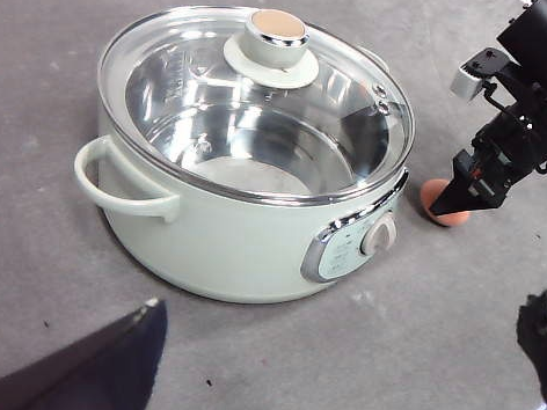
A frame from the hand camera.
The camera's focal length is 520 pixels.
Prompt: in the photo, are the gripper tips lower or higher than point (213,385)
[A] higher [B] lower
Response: A

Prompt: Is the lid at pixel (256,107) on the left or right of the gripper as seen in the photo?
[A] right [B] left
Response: B

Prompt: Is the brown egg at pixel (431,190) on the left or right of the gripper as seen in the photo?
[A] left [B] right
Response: B

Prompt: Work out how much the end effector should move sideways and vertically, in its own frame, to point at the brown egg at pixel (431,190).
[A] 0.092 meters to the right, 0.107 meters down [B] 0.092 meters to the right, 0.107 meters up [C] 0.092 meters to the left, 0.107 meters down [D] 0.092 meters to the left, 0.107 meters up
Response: A

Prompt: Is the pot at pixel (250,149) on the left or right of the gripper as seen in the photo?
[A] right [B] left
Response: B

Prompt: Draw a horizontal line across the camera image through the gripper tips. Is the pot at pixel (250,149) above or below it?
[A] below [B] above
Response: B

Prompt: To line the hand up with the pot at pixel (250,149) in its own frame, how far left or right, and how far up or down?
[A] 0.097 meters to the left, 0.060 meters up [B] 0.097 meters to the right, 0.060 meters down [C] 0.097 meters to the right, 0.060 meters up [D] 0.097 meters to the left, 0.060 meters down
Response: D

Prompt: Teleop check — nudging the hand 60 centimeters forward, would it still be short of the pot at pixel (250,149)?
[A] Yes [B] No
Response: B

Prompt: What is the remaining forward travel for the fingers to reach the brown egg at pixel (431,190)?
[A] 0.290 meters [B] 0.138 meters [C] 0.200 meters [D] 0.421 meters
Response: D

